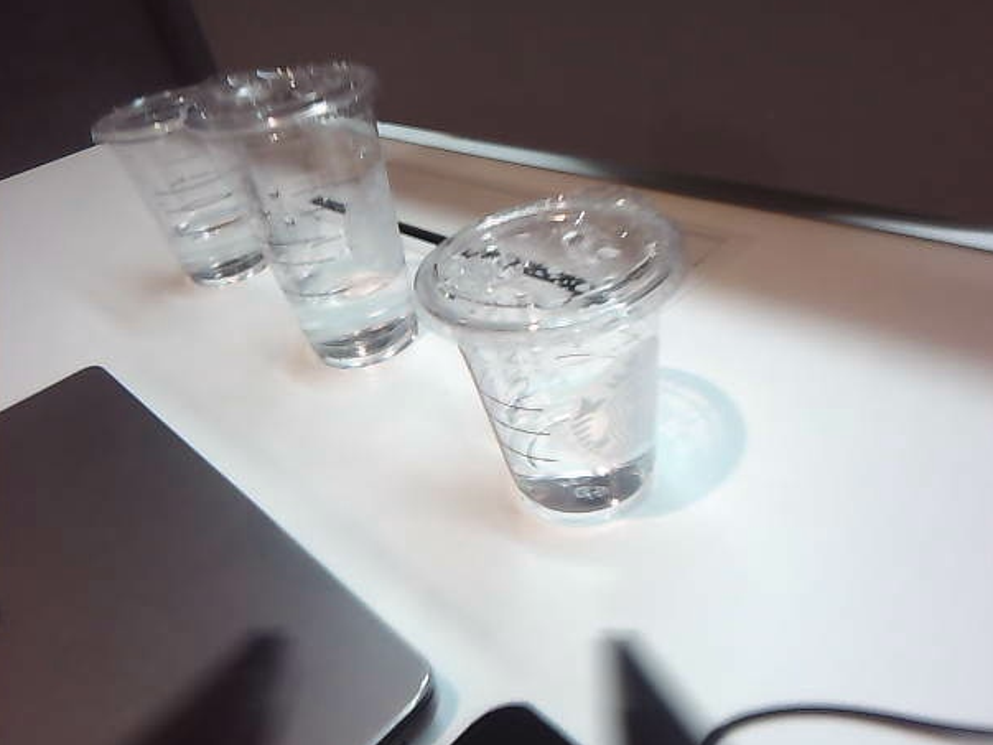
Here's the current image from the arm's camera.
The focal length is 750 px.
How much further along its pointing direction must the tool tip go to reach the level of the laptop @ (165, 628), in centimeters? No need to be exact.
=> 12 cm
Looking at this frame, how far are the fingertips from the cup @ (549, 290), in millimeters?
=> 168 mm
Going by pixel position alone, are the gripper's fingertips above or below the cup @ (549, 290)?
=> Below
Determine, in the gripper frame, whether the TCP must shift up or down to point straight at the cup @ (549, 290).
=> Down
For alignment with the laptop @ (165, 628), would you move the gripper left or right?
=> Left
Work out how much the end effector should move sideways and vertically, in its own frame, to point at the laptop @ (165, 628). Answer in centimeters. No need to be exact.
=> 12 cm left, 14 cm down
